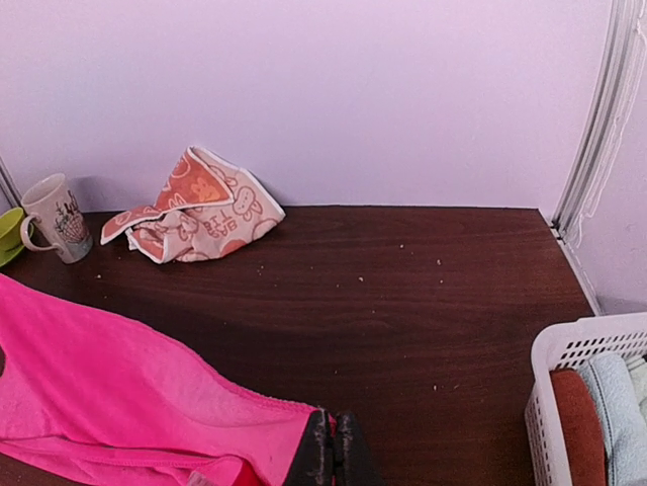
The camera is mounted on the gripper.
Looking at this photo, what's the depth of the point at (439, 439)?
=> Roughly 28 cm from the viewpoint.
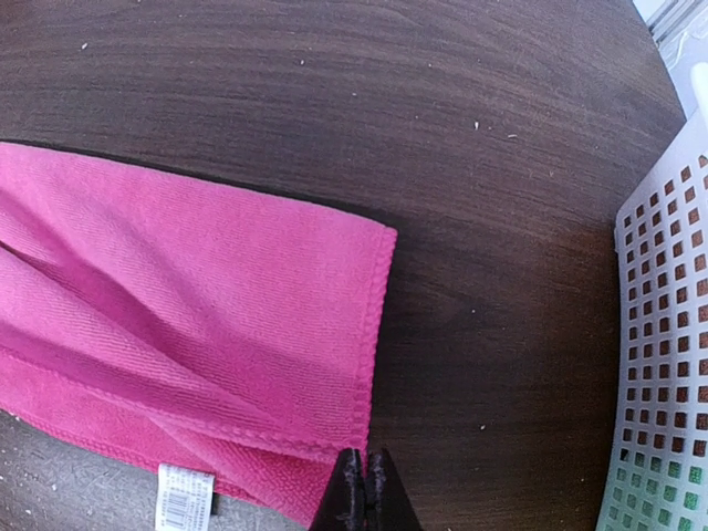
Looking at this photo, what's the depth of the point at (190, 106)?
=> Roughly 18 cm from the viewpoint.
